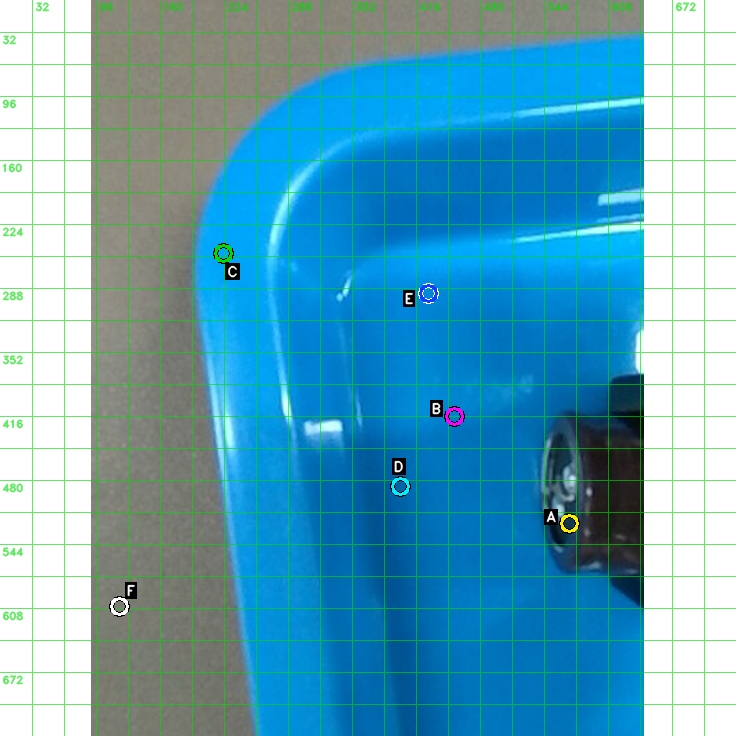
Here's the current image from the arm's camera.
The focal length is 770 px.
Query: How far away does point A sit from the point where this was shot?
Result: About 13.6 centimeters
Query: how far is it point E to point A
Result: About 5.4 centimeters
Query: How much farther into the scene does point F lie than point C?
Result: About 2.1 centimeters
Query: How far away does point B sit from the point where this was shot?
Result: About 15.5 centimeters
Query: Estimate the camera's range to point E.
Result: About 15.9 centimeters
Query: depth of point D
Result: About 15.2 centimeters
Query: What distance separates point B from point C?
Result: About 5.6 centimeters
